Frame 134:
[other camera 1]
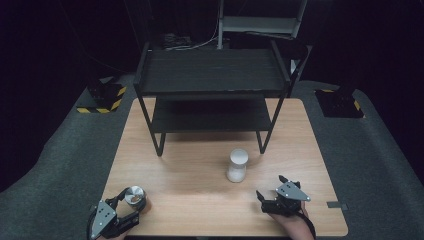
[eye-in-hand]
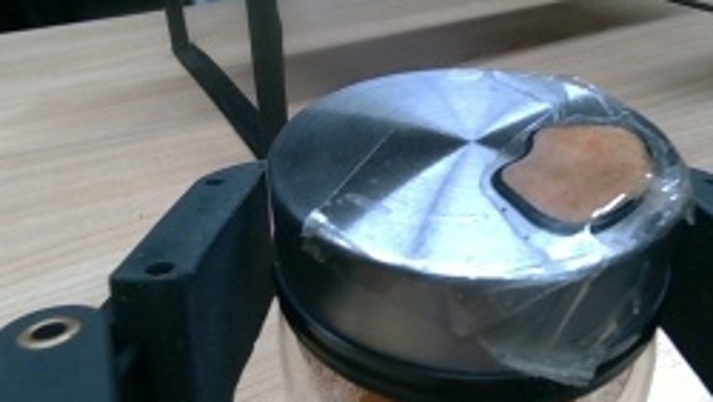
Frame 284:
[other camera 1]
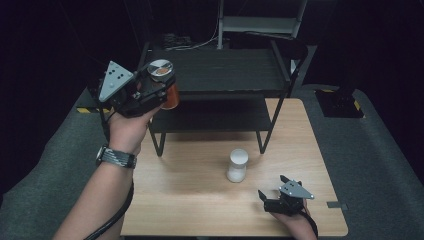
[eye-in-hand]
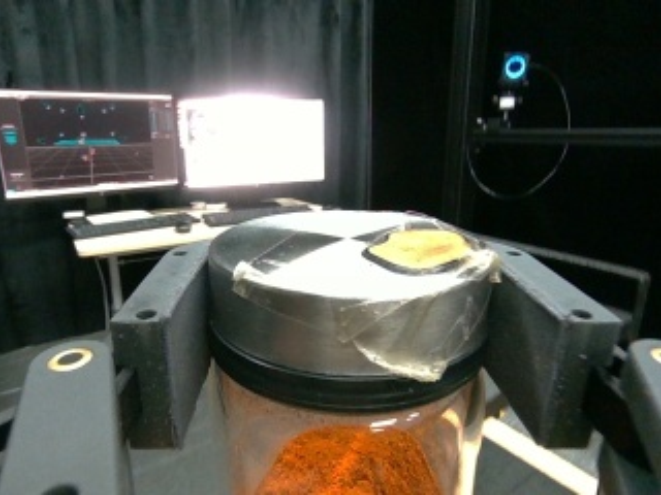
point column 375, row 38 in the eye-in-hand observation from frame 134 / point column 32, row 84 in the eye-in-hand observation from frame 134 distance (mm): 216
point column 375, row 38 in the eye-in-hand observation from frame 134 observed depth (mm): 415
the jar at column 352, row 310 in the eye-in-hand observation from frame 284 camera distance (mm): 71
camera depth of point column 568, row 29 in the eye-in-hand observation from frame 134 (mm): 413
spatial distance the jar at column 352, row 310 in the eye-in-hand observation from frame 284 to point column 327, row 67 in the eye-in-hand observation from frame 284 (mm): 2495
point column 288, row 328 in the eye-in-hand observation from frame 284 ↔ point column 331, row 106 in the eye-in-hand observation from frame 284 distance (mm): 2402
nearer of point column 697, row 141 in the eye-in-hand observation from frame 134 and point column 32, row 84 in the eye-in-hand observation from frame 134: point column 697, row 141 in the eye-in-hand observation from frame 134
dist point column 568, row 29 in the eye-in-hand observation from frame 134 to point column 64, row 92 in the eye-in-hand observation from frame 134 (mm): 325
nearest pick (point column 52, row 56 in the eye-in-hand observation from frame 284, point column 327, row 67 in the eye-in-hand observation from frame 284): point column 52, row 56 in the eye-in-hand observation from frame 284
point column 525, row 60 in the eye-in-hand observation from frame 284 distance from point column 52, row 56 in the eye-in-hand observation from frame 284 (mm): 1785
